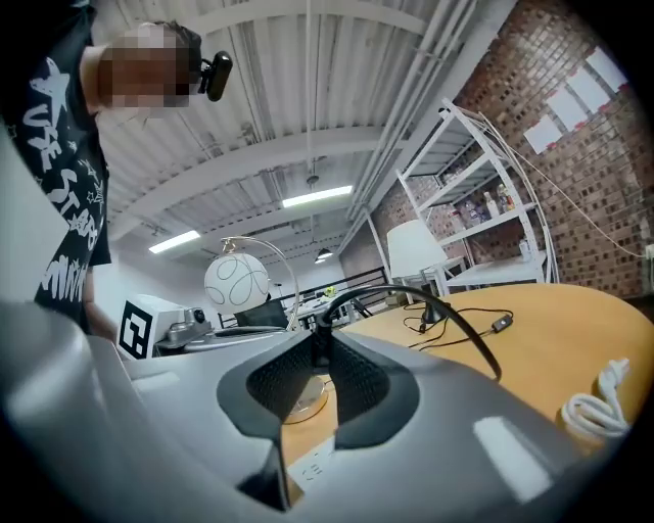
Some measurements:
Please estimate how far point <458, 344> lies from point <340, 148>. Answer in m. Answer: 2.12
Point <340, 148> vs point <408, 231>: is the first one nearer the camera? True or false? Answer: False
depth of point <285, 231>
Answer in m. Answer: 3.85
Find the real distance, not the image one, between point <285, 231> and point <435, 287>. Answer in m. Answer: 3.45
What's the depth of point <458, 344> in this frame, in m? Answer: 0.26
